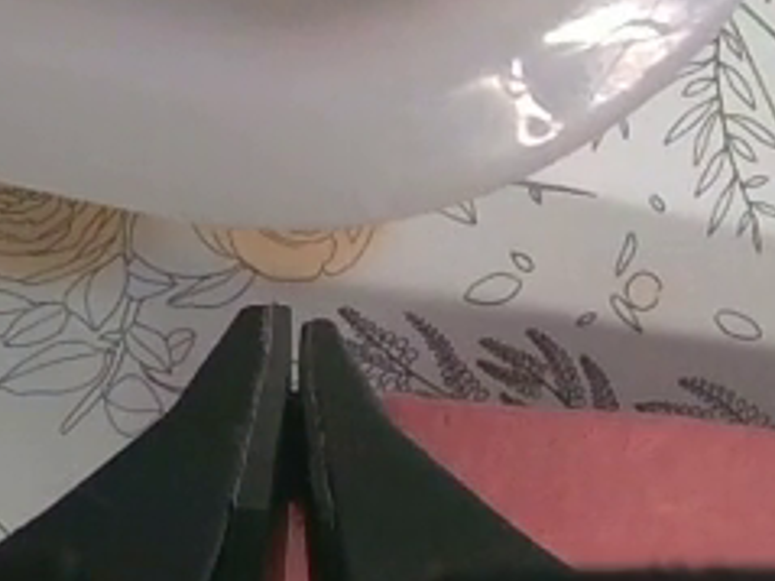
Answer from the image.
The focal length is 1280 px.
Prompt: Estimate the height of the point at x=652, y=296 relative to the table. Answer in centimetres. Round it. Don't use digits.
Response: zero centimetres

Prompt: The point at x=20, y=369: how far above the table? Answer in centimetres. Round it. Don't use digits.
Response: zero centimetres

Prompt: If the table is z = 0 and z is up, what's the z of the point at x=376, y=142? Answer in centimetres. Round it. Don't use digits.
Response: eleven centimetres

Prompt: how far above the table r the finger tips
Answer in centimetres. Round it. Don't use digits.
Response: five centimetres

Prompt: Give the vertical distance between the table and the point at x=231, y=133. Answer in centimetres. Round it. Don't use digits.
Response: ten centimetres

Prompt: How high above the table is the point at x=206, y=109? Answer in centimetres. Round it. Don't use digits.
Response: ten centimetres

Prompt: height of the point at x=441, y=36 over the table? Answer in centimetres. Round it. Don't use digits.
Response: ten centimetres

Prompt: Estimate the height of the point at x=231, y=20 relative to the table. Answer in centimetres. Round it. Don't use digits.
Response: ten centimetres

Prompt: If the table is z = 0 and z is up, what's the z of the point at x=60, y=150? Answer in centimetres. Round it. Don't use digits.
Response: ten centimetres

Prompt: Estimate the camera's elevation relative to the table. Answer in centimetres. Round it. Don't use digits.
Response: nineteen centimetres

